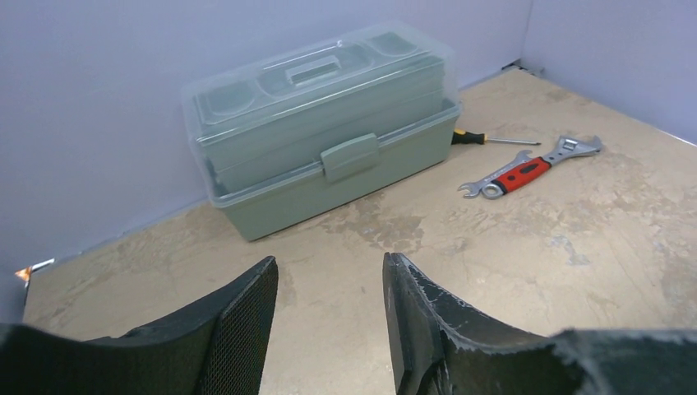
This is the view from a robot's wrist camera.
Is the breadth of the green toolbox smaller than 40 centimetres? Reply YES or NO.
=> YES
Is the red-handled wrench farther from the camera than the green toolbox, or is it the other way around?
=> The red-handled wrench
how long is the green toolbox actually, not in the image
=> Around 42 centimetres
